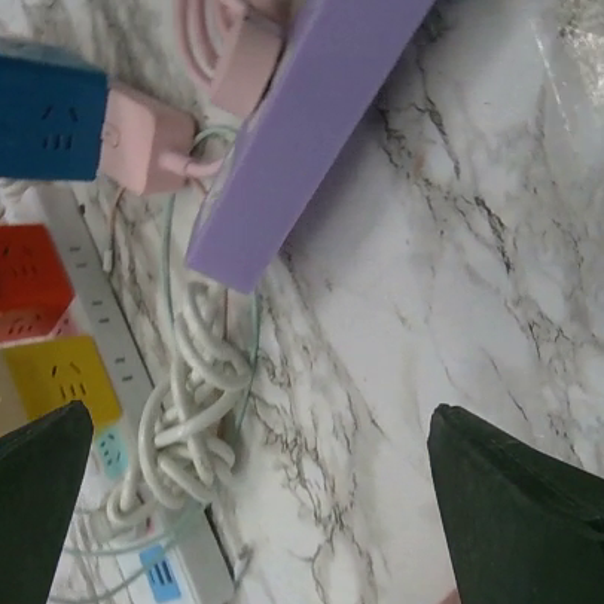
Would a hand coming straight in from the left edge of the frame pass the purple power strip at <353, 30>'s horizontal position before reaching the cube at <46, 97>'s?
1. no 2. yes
1.

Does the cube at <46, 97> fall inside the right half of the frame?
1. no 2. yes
1.

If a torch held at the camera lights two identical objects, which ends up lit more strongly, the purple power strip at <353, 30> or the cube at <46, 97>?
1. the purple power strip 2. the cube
1.

